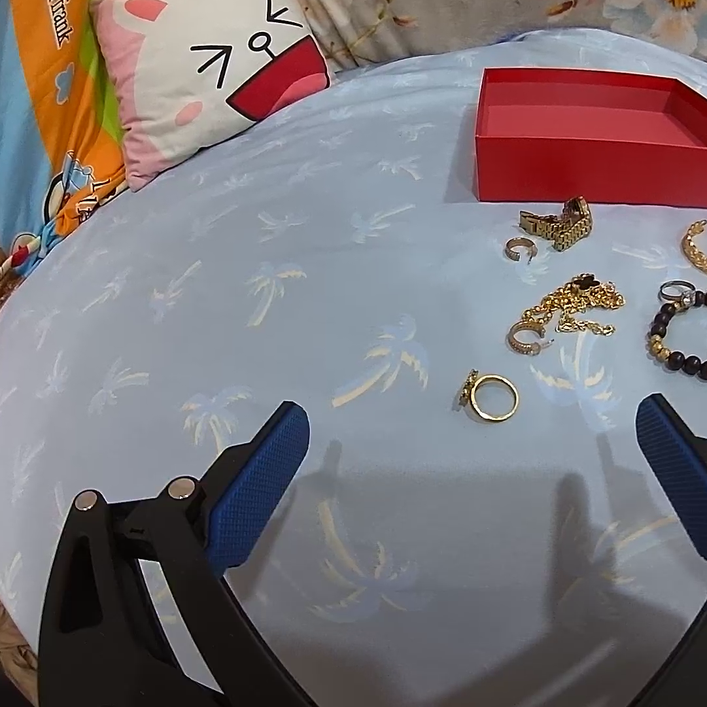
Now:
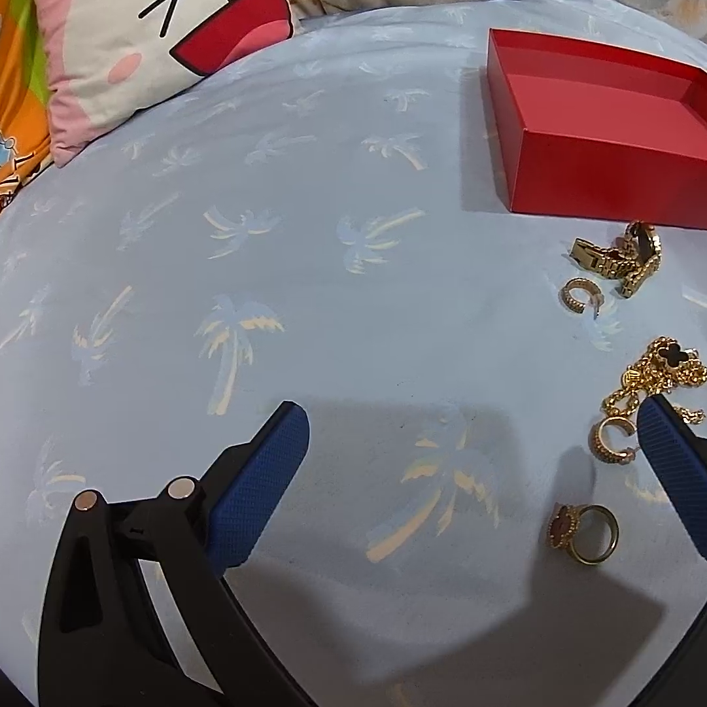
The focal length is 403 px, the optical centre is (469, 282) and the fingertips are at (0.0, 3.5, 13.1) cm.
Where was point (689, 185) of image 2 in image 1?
[634, 166]
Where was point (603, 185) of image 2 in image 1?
[555, 174]
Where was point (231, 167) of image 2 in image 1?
[277, 186]
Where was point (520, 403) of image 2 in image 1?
[457, 315]
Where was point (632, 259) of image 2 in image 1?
[565, 222]
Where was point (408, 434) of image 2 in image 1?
[374, 333]
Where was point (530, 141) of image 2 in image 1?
[484, 144]
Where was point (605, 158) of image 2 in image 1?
[553, 152]
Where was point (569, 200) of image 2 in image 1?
[526, 188]
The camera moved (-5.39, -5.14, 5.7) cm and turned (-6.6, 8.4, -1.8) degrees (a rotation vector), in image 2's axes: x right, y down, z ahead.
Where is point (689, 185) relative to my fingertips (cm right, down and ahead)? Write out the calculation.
In image 1: (634, 166)
Lens distortion: too large to triangulate
Estimated depth ≈ 19.7 cm
Right of the camera ≈ 12.4 cm
Down from the camera ≈ -5.5 cm
From the fingertips = (right, down, depth) - fingertips = (12.4, -5.5, 19.7) - (0.0, 3.5, 13.1) = (12.4, -9.0, 6.6) cm
Between the fingers? no
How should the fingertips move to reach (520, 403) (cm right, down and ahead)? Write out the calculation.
In image 1: (457, 315)
Lens distortion: small
Corrected for the turn = (457, 315) rotated by (6.6, -8.4, 1.8) degrees = (397, 267)
Parallax in y = 267 - 403 = -136 px
Pixels from centre = 267 - 282 = -15 px
Depth = (focal length · move down - pixels from centre · move ahead) / parallax = (403 · (-5.14) - (-15) · 5.7) / (-136) = (-2071.42 - (-85.5)) / (-136) = -1985.92 / (-136) = 14.6 cm
Right of the camera = (x - centre x) · depth / focal length = (520 - 469) · 14.6 / 403 = 1.8 cm
Down from the camera = (y - centre y) · depth / focal length = (403 - 282) · 14.6 / 403 = 4.4 cm
From the fingertips = (right, down, depth) - fingertips = (1.8, 4.4, 14.6) - (0.0, 3.5, 13.1) = (1.8, 0.9, 1.5) cm
Between the fingers? maybe
